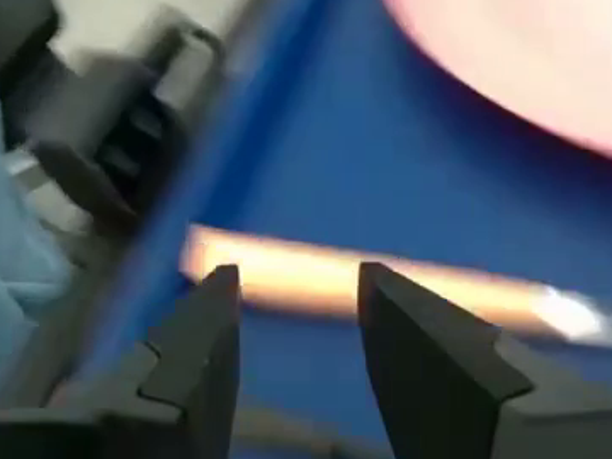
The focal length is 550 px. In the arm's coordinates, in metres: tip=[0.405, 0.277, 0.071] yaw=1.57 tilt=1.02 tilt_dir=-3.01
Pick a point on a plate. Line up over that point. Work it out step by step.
Plate: pixel (597, 28)
Spot straight below the gripper: (343, 399)
Offset right in the image ≈ 0.121 m
Offset up in the image ≈ 0.145 m
Image right, in the arm's axes = (cos(yaw), sin(yaw)) = (cos(1.57), sin(1.57)) = (0.001, 1.000)
Image up, in the arm's axes = (-sin(yaw), cos(yaw)) = (-1.000, 0.001)
Move = offset right × image right + offset up × image up = 0.121 × (0.001, 1.000) + 0.145 × (-1.000, 0.001) = (-0.145, 0.121) m
New position = tip + move = (0.405, 0.277) + (-0.145, 0.121) = (0.260, 0.398) m
Length of the move = √((-0.145)² + 0.121²) = 0.189 m
Lined up before the move (within 0.02 m)? 0.189 ≥ 0.02, so no
